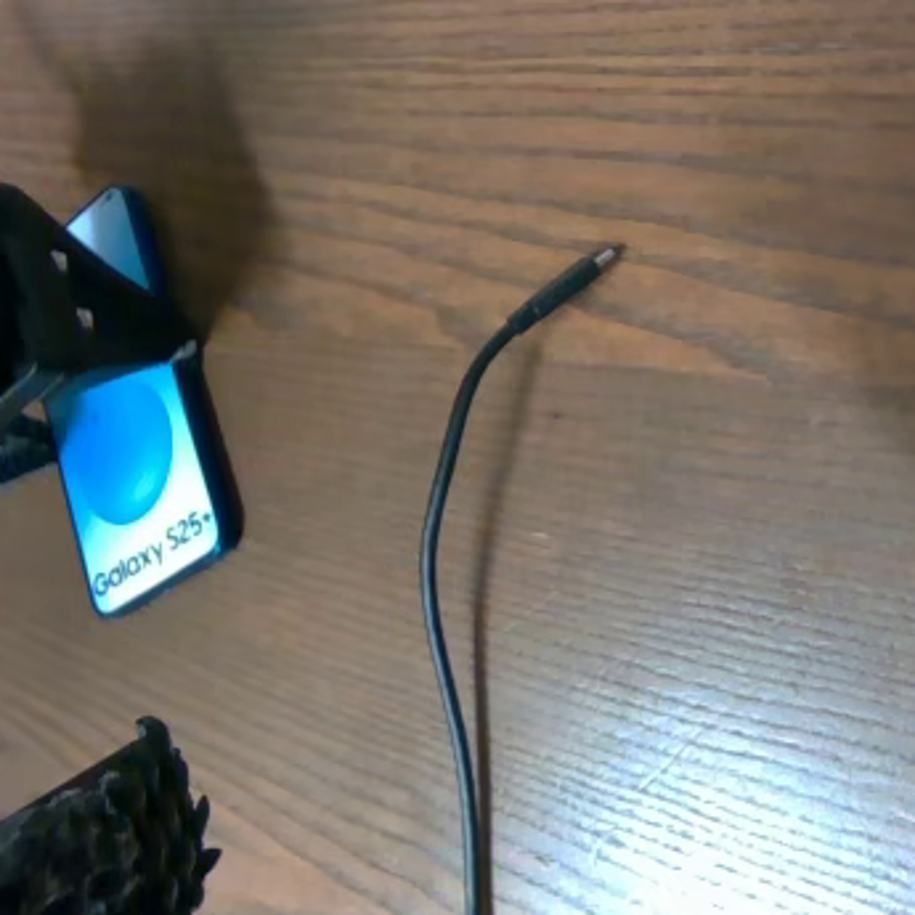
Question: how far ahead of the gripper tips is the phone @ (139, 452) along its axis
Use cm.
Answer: 21.4 centimetres.

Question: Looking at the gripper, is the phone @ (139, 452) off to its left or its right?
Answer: Left.

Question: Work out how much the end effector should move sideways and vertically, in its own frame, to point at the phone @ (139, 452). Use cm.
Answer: 16.5 centimetres to the left / 5.1 centimetres down.

